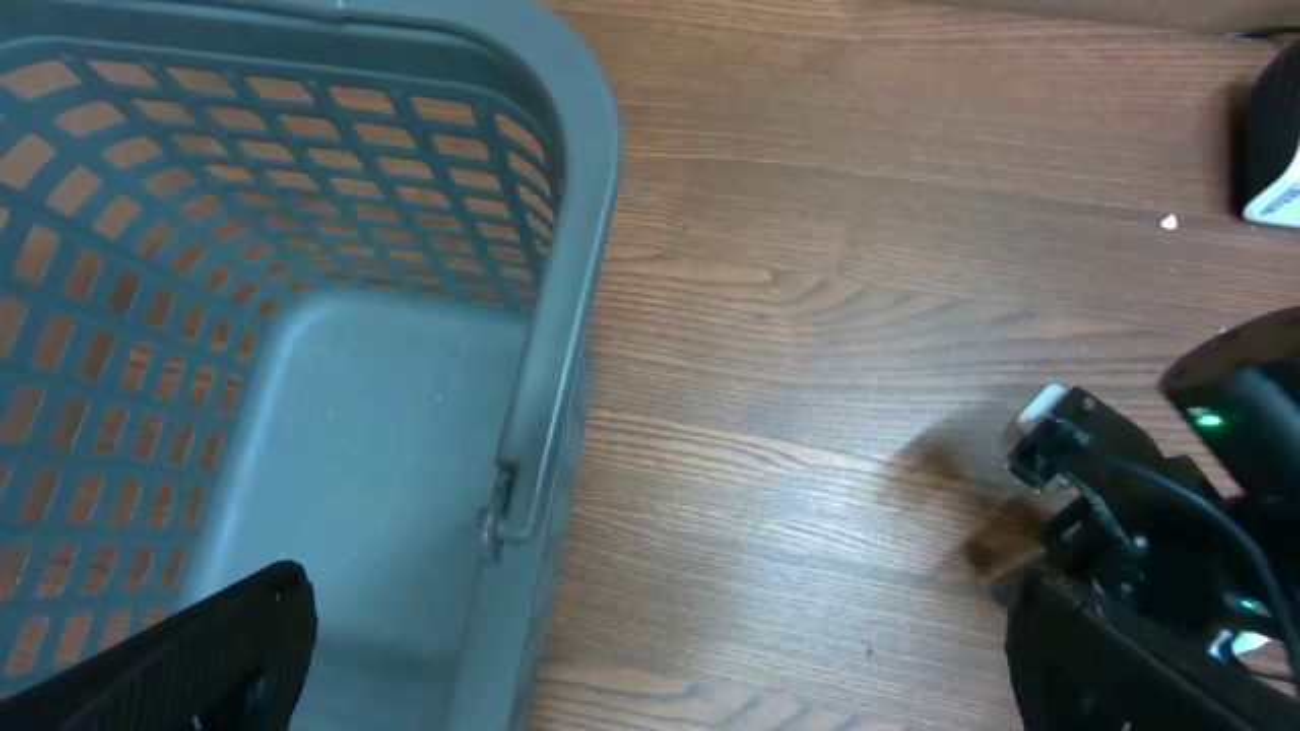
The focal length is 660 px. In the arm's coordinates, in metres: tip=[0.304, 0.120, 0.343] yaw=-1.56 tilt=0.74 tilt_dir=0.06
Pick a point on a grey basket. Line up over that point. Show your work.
Grey basket: pixel (309, 175)
Going straight down, the gripper lands at: (674, 567)
Gap right in the picture ≈ -0.179 m
Gap up in the picture ≈ 0.186 m
Picture right, in the arm's axes = (cos(yaw), sin(yaw)) = (cos(-1.56), sin(-1.56)) = (0.011, -1.000)
Picture up, in the arm's axes = (-sin(yaw), cos(yaw)) = (1.000, 0.011)
Move = gap right · picture right + gap up · picture up = -0.179 · (0.011, -1.000) + 0.186 · (1.000, 0.011) = (0.184, 0.181) m
Goal = tip + move = (0.304, 0.120) + (0.184, 0.181) = (0.488, 0.301) m
Length of the move = √(0.184² + 0.181²) = 0.258 m
Lined up already (within 0.02 m)? 0.258 ≥ 0.02, so no
